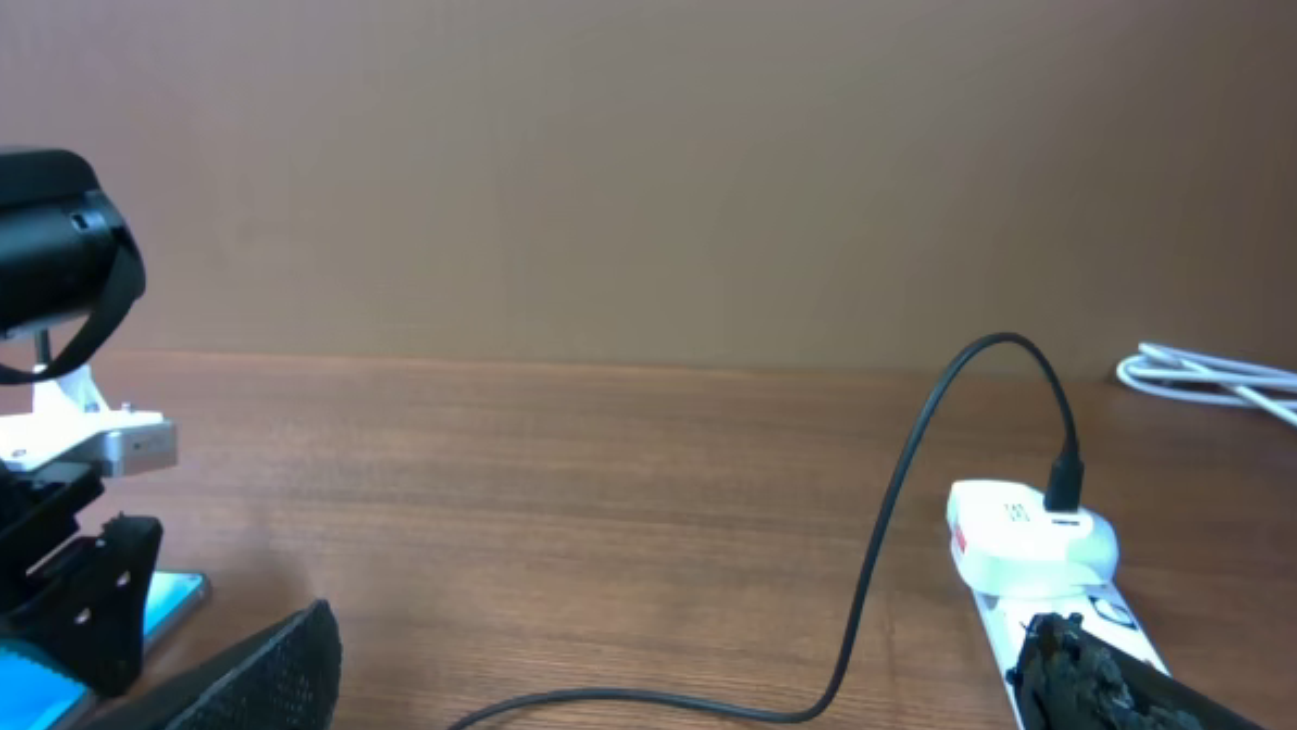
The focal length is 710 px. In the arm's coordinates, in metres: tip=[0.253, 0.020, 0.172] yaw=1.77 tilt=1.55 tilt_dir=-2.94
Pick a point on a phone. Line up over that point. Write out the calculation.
Phone: pixel (46, 702)
Where the gripper would land: below the image
Offset right in the image ≈ -0.278 m
Offset up in the image ≈ 0.142 m
Image right, in the arm's axes = (cos(yaw), sin(yaw)) = (cos(1.77), sin(1.77)) = (-0.198, 0.980)
Image up, in the arm's axes = (-sin(yaw), cos(yaw)) = (-0.980, -0.198)
Move = offset right × image right + offset up × image up = -0.278 × (-0.198, 0.980) + 0.142 × (-0.980, -0.198) = (-0.084, -0.301) m
New position = tip + move = (0.253, 0.020) + (-0.084, -0.301) = (0.169, -0.281) m
Length of the move = √((-0.084)² + (-0.301)²) = 0.313 m
Lined up before the move (within 0.02 m)? 0.313 ≥ 0.02, so no
